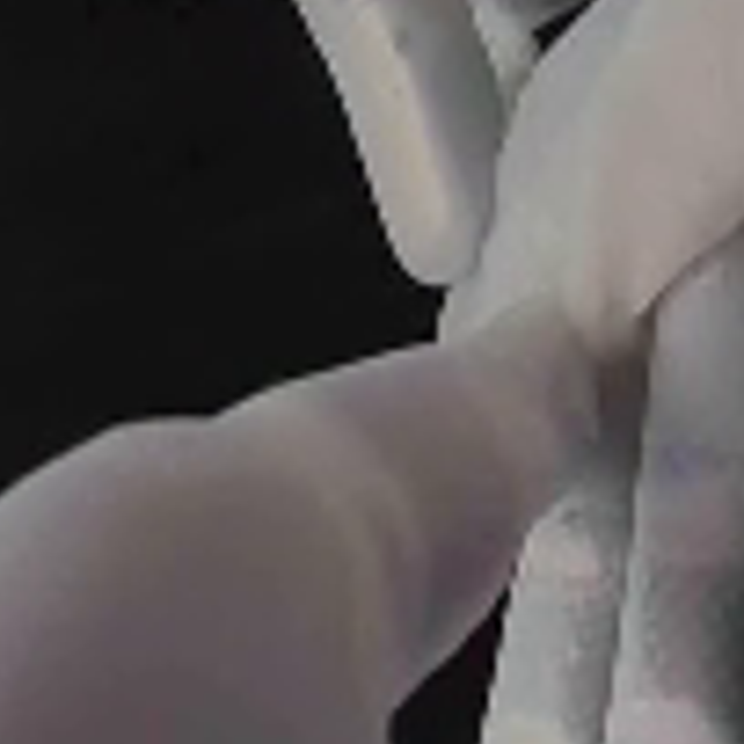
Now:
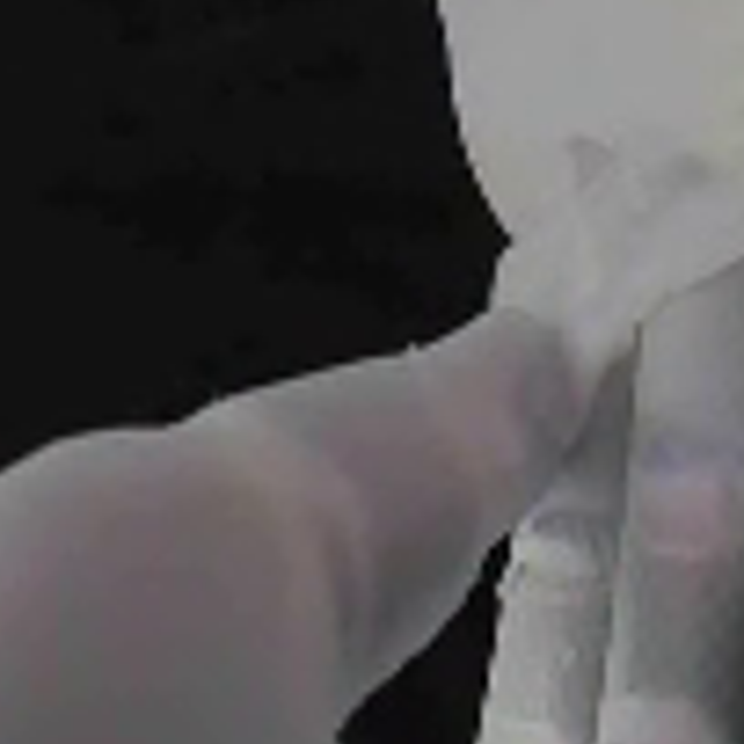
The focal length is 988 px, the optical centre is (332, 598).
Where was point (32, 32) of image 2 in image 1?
[84, 226]
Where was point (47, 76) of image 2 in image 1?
[100, 270]
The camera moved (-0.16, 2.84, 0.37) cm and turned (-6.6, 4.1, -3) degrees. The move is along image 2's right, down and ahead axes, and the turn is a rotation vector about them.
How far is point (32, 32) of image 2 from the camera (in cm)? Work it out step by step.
Match in image 1: (84, 226)
Lens distortion: too large to triangulate
Depth ≈ 98.9 cm
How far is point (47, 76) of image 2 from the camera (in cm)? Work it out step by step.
Match in image 1: (100, 270)
Lens distortion: too large to triangulate
Depth ≈ 96.6 cm
